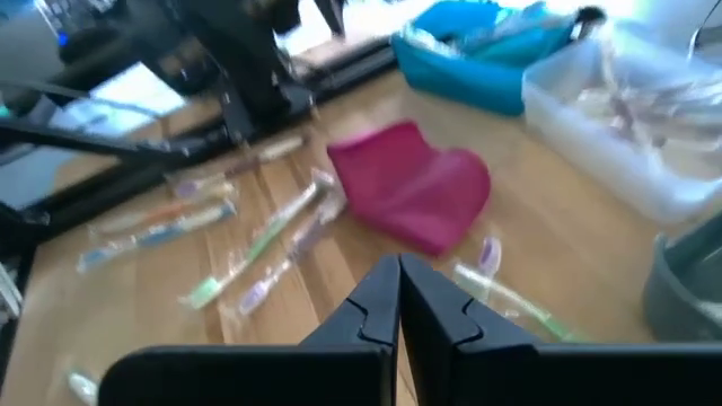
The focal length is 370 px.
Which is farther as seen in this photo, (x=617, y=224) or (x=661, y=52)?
(x=661, y=52)

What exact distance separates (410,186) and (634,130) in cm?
20.6

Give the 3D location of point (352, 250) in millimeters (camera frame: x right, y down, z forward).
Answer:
(-16, 48, 359)

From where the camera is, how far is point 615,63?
0.351 meters

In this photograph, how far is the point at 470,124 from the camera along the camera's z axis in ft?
1.408

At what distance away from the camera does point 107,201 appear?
48.2 centimetres

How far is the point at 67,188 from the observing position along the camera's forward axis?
0.505 m

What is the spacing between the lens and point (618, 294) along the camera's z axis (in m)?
0.276

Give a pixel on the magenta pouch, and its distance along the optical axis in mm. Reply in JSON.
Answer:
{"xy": [411, 186], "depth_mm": 359}

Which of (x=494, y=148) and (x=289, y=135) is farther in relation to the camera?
(x=289, y=135)

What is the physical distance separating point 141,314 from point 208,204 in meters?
0.138

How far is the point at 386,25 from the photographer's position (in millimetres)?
615

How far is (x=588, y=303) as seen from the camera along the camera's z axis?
27.8cm

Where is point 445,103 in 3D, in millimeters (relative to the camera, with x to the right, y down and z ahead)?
(97, -126, 465)

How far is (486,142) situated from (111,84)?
75.0 cm

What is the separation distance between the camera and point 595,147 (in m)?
0.313

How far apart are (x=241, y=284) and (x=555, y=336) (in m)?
0.282

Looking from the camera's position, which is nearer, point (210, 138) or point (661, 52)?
point (661, 52)
